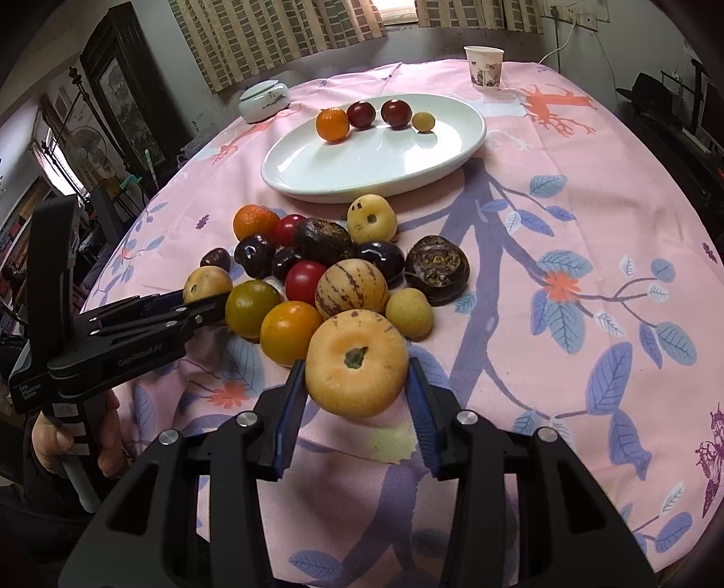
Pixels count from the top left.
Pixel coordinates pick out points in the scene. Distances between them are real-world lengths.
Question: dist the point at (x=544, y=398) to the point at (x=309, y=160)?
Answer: 33.7cm

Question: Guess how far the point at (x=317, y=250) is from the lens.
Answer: 18.4cm

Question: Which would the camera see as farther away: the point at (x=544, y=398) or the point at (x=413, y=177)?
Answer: The point at (x=413, y=177)

